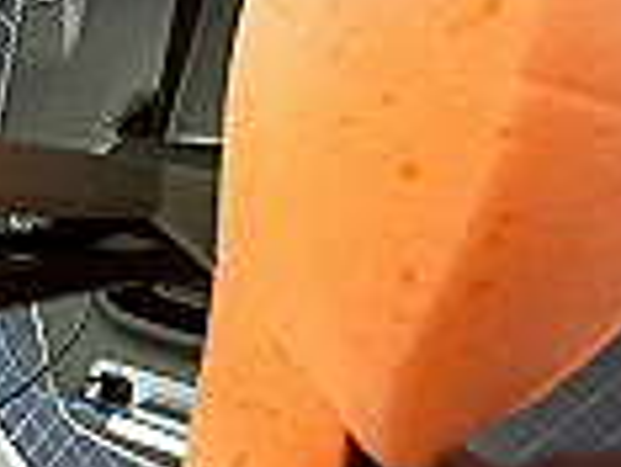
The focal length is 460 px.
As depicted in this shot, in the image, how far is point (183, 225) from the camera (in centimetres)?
27.1

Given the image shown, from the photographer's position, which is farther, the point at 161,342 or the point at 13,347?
the point at 13,347

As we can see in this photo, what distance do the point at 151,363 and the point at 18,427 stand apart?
28.91 inches

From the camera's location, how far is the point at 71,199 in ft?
0.662

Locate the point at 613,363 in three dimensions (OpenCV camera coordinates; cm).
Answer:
(39.9, 17.2, 60.9)

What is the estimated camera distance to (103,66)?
1.687 ft

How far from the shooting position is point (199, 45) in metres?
0.515

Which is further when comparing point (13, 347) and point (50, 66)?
point (13, 347)

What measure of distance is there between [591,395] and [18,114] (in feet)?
2.695

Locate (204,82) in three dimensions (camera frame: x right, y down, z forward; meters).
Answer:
(-0.118, -0.168, 0.513)

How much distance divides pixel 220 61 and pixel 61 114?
19.5cm

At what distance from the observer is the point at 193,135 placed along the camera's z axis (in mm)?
505

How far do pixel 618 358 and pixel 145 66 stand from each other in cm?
68.2

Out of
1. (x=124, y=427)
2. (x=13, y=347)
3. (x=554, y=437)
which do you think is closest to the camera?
(x=124, y=427)

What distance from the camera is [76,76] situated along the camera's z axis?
20.67 inches

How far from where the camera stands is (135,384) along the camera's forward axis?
472 millimetres

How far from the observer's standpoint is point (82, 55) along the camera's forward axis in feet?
1.722

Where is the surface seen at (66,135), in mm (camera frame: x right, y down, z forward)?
(-277, -111, 521)

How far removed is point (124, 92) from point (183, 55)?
75mm

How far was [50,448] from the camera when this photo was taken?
945mm

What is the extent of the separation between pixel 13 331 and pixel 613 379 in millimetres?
1093

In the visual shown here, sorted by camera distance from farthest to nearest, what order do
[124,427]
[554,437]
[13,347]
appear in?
[13,347]
[554,437]
[124,427]
